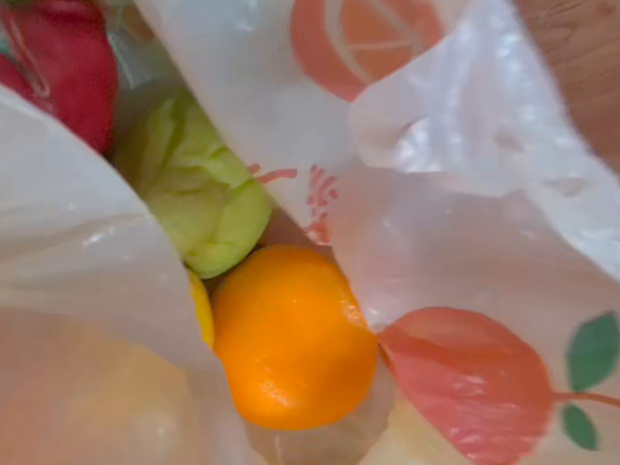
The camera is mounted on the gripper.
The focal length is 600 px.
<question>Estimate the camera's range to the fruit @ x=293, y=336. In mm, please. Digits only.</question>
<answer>238</answer>
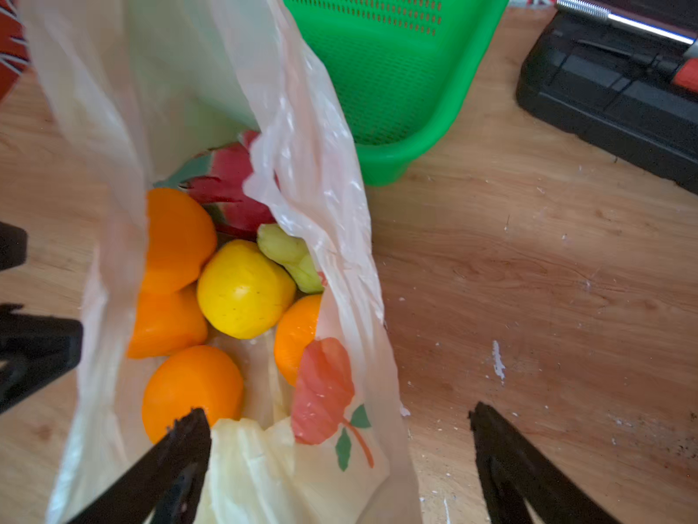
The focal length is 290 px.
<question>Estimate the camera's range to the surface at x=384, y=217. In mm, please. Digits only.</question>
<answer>303</answer>
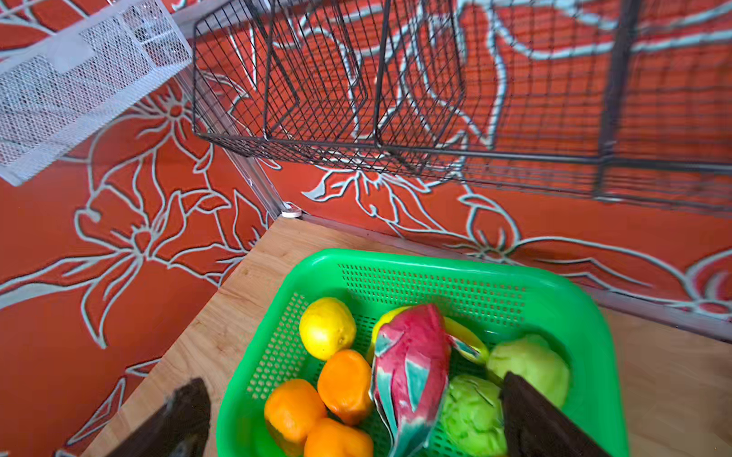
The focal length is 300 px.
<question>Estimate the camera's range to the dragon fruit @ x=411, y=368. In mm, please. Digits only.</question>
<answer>325</answer>
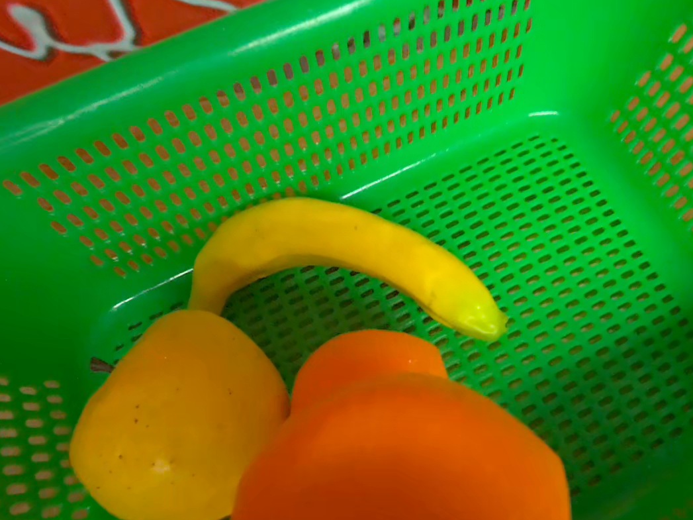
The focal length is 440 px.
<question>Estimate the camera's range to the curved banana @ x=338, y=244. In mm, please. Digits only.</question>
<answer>213</answer>
